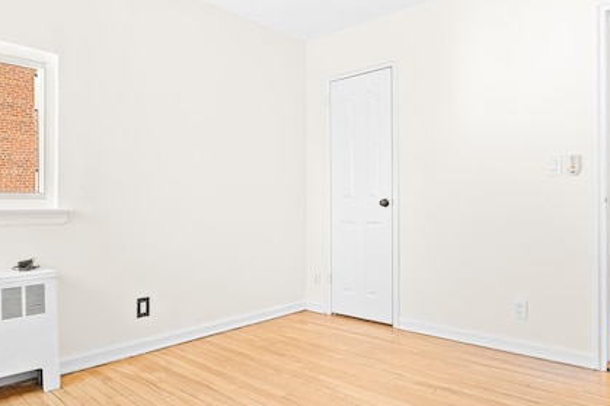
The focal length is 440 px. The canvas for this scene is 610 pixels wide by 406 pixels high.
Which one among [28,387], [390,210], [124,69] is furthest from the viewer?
[390,210]

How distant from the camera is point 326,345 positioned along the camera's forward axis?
3.19 m

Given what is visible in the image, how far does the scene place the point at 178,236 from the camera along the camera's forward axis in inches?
128

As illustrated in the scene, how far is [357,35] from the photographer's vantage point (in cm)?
391

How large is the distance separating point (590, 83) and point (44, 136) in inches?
131

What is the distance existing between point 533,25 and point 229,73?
2245 mm

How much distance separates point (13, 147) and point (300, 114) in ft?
8.02

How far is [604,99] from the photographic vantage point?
8.87 ft

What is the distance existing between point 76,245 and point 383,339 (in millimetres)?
2208

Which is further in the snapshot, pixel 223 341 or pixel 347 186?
pixel 347 186

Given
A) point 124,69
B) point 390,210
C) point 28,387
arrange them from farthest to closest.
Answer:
1. point 390,210
2. point 124,69
3. point 28,387

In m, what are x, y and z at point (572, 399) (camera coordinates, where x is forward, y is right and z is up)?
(2.30, 1.35, -0.99)

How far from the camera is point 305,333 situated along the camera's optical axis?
3.48m

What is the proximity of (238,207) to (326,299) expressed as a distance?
1.23 metres

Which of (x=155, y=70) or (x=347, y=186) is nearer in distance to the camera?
(x=155, y=70)

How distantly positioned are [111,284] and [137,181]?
0.70 m

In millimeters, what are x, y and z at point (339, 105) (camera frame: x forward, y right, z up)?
(4077, 318, 900)

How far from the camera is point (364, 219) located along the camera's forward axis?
3900 millimetres

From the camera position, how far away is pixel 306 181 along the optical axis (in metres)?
4.33

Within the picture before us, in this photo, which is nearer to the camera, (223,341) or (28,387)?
(28,387)

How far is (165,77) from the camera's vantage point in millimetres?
3176

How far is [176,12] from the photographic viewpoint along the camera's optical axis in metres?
3.25

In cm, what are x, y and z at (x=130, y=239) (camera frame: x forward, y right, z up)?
(297, -117, -24)
